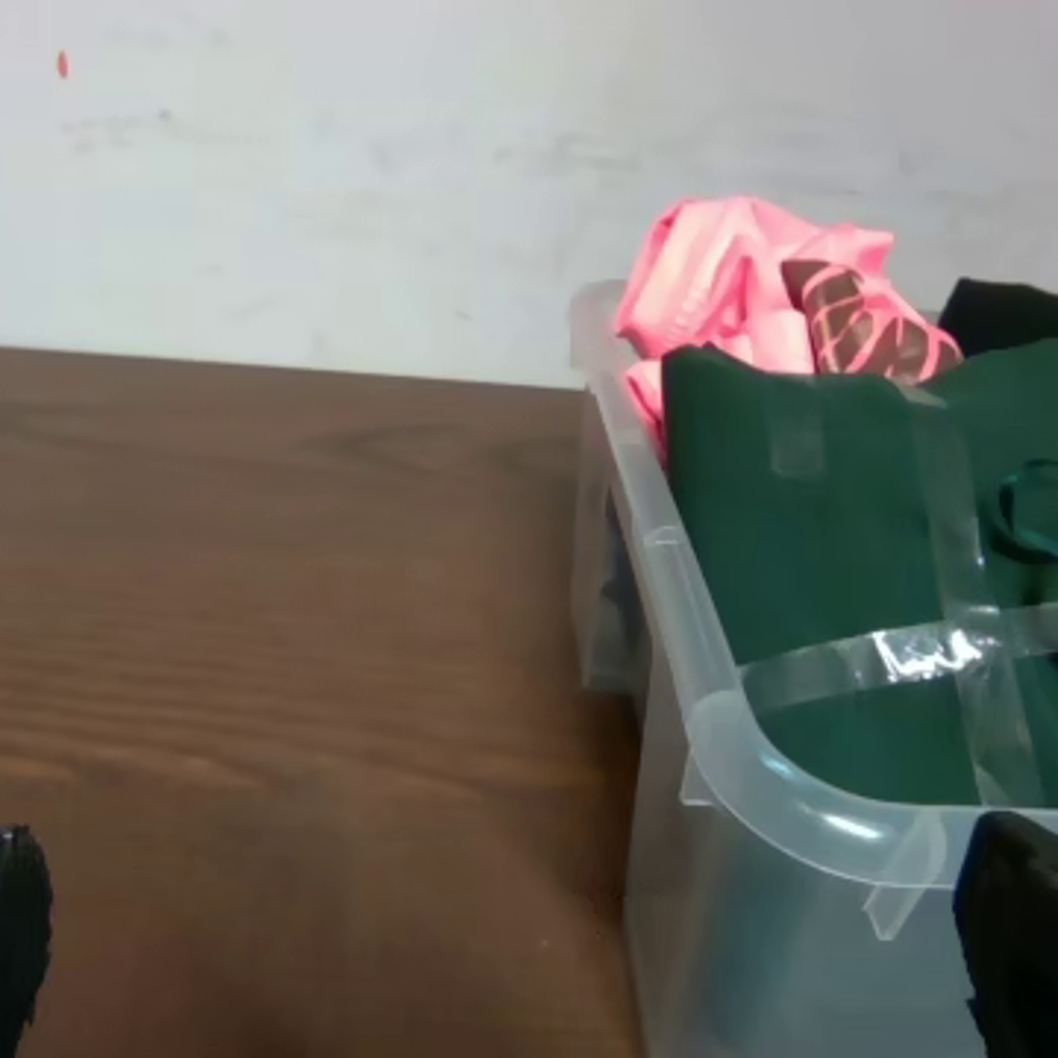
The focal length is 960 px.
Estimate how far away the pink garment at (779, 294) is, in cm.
34.8
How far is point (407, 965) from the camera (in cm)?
27.1
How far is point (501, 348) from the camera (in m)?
0.61
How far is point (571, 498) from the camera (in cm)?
50.6
